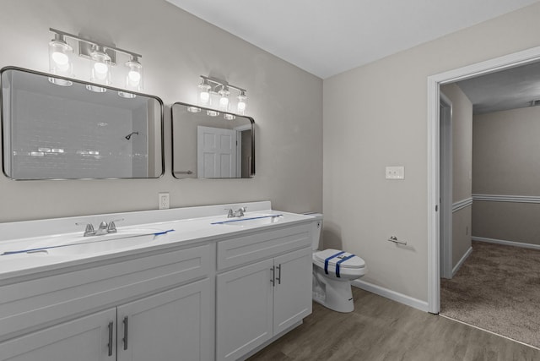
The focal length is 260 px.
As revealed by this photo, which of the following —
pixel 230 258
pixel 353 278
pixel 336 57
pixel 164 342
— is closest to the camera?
pixel 164 342

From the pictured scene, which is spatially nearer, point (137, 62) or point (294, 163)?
point (137, 62)

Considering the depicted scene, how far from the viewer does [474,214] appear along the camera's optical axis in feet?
15.4

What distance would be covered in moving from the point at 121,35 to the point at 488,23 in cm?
262

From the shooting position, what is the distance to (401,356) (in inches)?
66.6

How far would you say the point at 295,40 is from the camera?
226 centimetres

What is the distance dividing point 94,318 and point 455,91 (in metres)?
3.93

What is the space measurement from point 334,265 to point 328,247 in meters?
0.86

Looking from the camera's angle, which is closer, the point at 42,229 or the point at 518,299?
the point at 42,229

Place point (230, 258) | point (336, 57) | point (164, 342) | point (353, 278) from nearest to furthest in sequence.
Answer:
1. point (164, 342)
2. point (230, 258)
3. point (353, 278)
4. point (336, 57)

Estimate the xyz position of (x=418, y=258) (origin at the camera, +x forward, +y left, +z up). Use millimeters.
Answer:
(2338, -1354, -710)

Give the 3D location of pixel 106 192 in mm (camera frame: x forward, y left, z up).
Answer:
(1533, 979, -71)

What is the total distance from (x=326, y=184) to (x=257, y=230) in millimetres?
1665

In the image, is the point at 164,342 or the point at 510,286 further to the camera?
the point at 510,286

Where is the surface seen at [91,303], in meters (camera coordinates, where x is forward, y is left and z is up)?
(1.01, 0.71, -0.49)

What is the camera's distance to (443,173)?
295 centimetres

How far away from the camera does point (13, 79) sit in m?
1.25

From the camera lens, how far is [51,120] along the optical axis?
4.42ft

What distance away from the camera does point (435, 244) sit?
2207 millimetres

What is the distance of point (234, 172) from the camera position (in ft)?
7.04

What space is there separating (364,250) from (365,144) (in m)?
1.12

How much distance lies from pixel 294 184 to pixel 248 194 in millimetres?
622

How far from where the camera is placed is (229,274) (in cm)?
147
